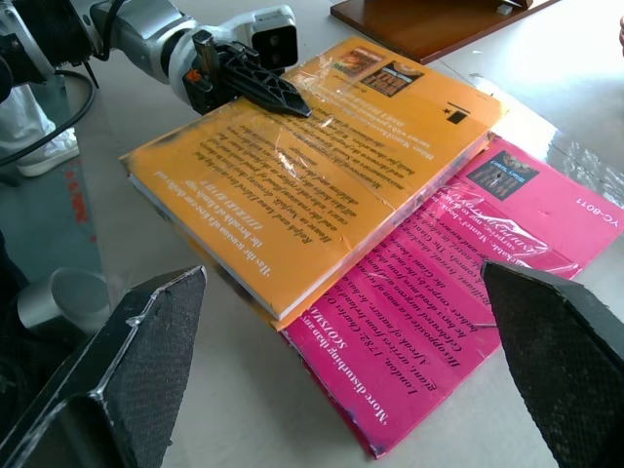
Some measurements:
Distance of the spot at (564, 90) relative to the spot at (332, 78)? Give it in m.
0.225

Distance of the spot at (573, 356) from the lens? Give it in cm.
6.6

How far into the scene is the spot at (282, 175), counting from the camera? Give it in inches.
9.5

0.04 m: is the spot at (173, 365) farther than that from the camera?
Yep

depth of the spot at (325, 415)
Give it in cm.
21.2

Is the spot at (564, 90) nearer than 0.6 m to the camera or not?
Yep

